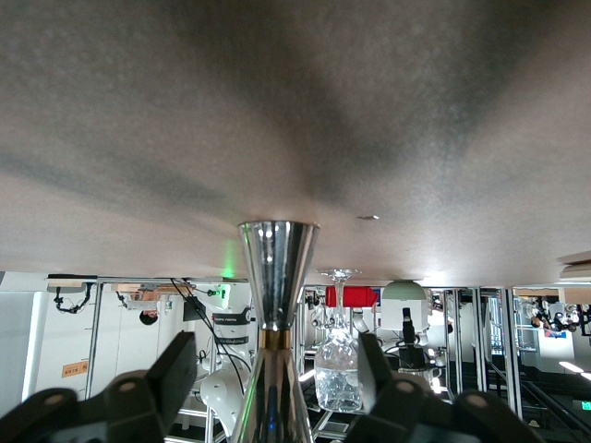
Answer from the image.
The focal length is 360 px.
Operator: my fingertips and the metal jigger: how far apart?
(A) 30 cm (B) 9 cm (C) 17 cm (D) 5 cm
Robot: (D)
